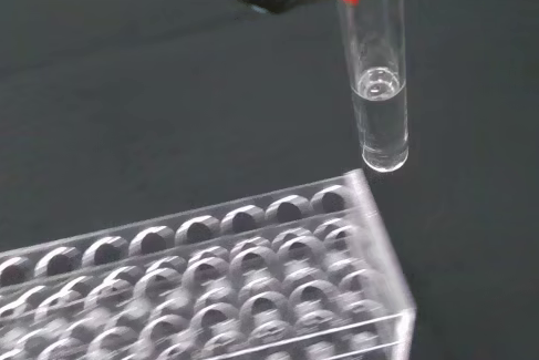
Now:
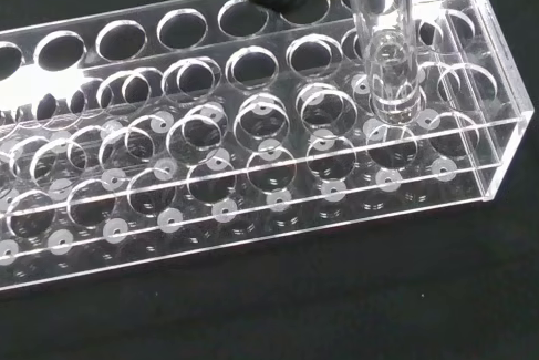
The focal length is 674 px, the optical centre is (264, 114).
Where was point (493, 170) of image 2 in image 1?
[396, 346]
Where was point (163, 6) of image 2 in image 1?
[140, 225]
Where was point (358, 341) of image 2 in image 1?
out of view
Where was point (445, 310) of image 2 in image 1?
out of view
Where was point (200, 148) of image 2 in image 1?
[169, 336]
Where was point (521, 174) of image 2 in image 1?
[424, 344]
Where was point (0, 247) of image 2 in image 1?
out of view
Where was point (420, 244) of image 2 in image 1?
out of view
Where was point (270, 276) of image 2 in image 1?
out of view
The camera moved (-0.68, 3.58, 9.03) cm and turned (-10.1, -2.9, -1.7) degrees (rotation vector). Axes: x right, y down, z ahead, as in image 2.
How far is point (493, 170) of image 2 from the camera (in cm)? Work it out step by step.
Same point in image 1: (396, 346)
Lens distortion: small
With the camera's turn undone = (396, 346) rotated by (10.1, 2.9, 1.7) degrees = (420, 225)
Shift in x = 420 - 493 = -73 px
Pixels from centre = 420 - 264 = 156 px
Depth = (focal length * move right - pixels from centre * move ahead) / shift = (674 * (-0.68) - 156 * 9.03) / (-73) = (-458.32 - 1408.68) / (-73) = -1867 / (-73) = 25.6 cm
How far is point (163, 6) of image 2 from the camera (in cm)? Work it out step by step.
Same point in image 1: (140, 225)
Lens distortion: small
With the camera's turn undone = (140, 225) rotated by (10.1, 2.9, 1.7) degrees = (175, 102)
Shift in y = 102 - 6 = 96 px
Pixels from centre = 102 - 114 = -12 px
Depth = (focal length * move down - pixels from centre * move ahead) / shift = (674 * 3.58 - (-12) * 9.03) / 96 = (2412.92 - (-108.36)) / 96 = 2521.28 / 96 = 26.3 cm
